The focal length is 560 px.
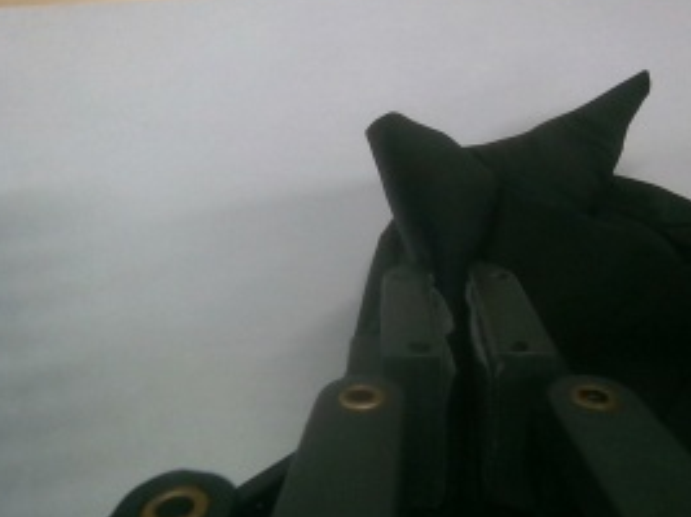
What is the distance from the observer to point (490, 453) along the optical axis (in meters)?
0.08

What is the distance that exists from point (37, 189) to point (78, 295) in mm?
52

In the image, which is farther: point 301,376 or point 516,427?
point 301,376

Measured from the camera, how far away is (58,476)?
0.17m

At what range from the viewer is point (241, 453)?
0.573 ft

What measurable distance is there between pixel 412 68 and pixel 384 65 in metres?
0.02

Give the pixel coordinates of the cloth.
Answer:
[568,236]

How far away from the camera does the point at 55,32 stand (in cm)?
28.0

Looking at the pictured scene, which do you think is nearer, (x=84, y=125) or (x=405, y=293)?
(x=405, y=293)

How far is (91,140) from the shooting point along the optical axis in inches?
9.53

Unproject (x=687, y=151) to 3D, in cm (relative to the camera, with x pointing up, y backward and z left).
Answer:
(6.0, -29.9, -19.1)

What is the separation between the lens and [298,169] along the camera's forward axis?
24.9cm

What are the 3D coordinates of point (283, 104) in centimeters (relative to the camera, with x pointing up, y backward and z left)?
(7.3, -27.2, 2.9)

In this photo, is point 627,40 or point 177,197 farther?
point 627,40

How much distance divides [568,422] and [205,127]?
0.22 metres

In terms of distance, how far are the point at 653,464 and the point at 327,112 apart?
23.9 cm

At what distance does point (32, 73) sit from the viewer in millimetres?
261

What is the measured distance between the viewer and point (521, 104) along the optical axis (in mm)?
300
